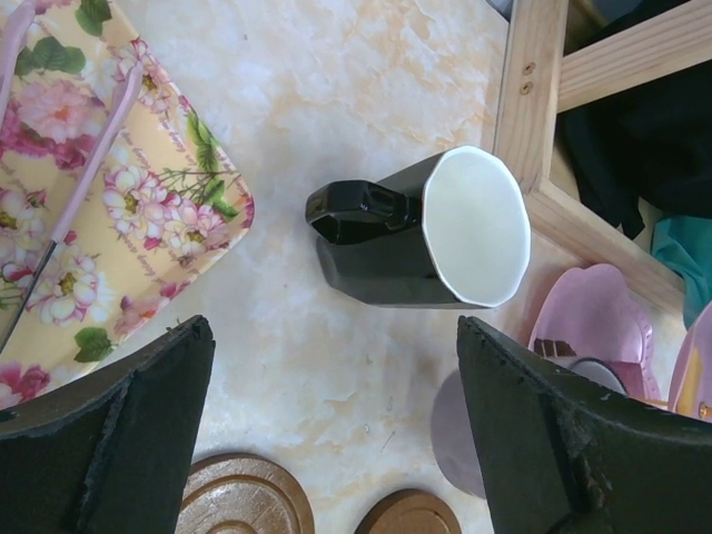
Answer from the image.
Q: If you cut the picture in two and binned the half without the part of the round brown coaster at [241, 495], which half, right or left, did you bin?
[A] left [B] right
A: B
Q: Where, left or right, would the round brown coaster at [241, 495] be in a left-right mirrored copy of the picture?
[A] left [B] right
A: B
